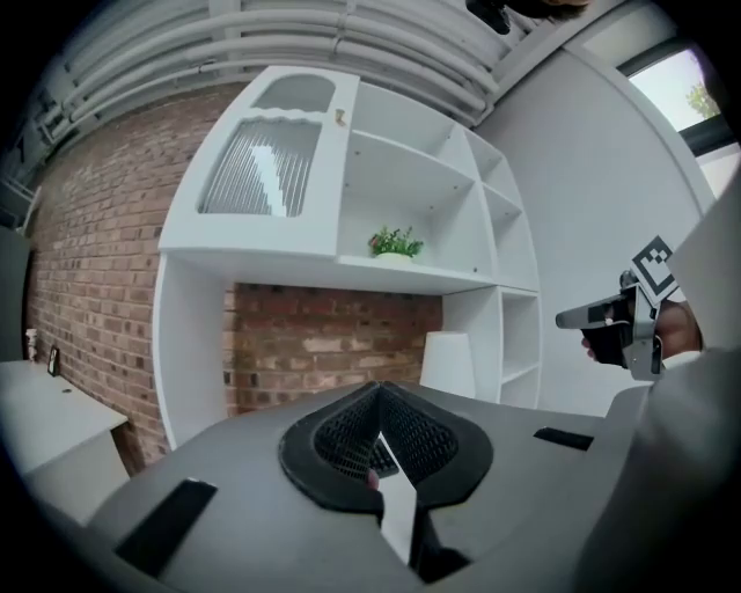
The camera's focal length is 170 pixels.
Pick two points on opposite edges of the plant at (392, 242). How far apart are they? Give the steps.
Actual size ≈ 17.1 cm
Edge pixels: (368, 242), (423, 242)
Apparent size = 423 - 368 = 55 px
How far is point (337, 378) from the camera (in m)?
0.53
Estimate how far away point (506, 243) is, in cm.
60.4
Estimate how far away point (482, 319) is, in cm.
43.8
